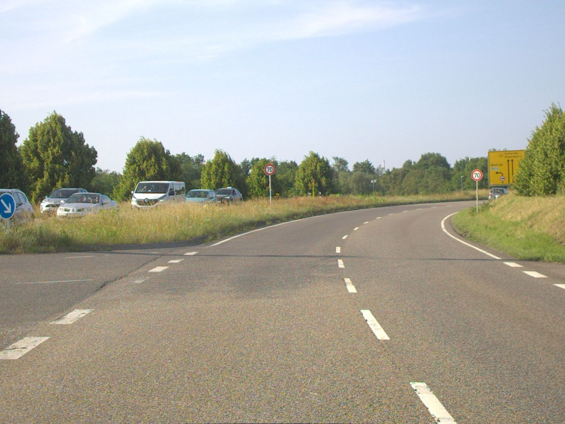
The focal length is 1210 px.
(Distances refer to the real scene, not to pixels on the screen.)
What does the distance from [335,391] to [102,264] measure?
607 inches

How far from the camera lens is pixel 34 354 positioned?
1117 cm

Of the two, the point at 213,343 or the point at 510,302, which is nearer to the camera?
the point at 213,343

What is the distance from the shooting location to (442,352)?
1154 cm

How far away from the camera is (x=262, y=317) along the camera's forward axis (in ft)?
47.6

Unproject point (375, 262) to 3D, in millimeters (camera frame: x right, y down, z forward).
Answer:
(1979, 1071, 25693)

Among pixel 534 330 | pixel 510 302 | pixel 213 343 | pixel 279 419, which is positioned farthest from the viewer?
pixel 510 302

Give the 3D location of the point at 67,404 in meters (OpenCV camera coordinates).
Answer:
(-1.52, 1.36, 8.56)

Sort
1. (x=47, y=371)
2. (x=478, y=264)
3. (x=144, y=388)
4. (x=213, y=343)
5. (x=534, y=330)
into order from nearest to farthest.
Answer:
1. (x=144, y=388)
2. (x=47, y=371)
3. (x=213, y=343)
4. (x=534, y=330)
5. (x=478, y=264)

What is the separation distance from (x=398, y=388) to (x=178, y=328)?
14.6 ft

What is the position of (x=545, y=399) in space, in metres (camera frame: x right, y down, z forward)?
(1.98, 1.40, 9.13)

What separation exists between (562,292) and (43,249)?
13178 mm

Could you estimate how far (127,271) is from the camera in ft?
73.4

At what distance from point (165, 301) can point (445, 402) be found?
812cm

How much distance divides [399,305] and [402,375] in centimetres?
632

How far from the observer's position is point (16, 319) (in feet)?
46.3

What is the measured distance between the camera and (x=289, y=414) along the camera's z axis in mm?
8279

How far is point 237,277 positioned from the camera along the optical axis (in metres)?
21.0

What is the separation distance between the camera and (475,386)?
9590mm

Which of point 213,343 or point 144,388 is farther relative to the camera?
point 213,343

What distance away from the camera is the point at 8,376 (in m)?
9.86

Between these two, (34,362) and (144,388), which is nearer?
(144,388)

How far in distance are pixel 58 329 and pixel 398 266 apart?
1237cm
